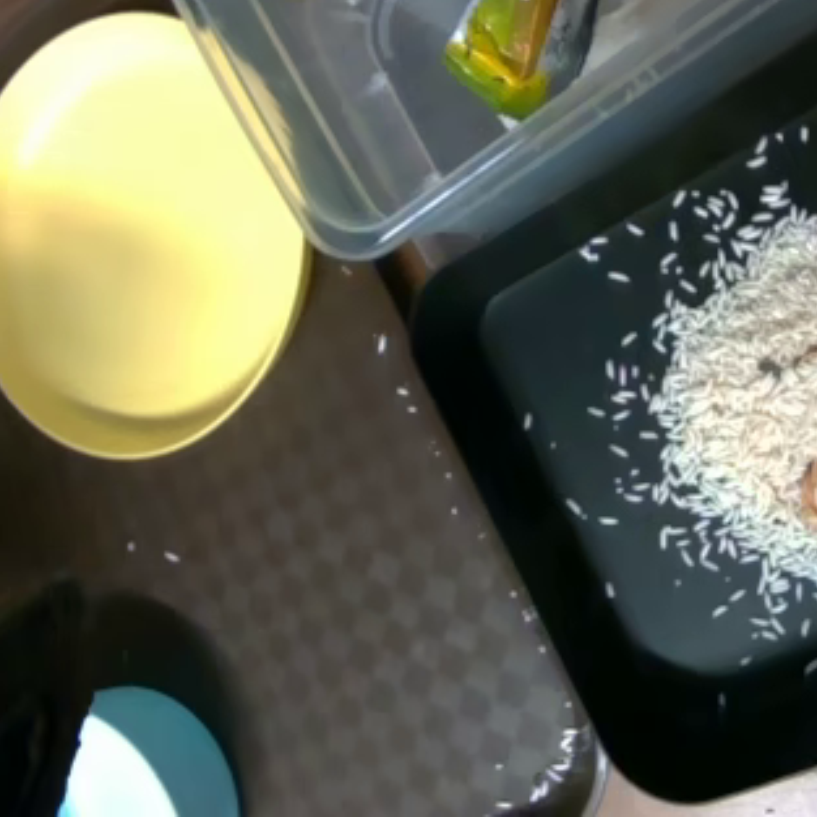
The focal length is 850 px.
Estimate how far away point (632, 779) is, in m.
0.26
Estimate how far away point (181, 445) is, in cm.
35.3
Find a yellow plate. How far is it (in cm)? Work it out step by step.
Location: (134, 251)
Edges: (17, 74), (215, 424)
Size in pixels = sqrt((215 - 17)**2 + (424 - 74)**2) = 402 px
True size ~ 18.1 cm
Distance from the camera = focal length * true size / size in pixels = 850 * 18.1 / 402 = 38.3 cm
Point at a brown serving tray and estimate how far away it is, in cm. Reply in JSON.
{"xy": [332, 619], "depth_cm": 34.2}
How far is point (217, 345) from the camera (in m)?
0.36
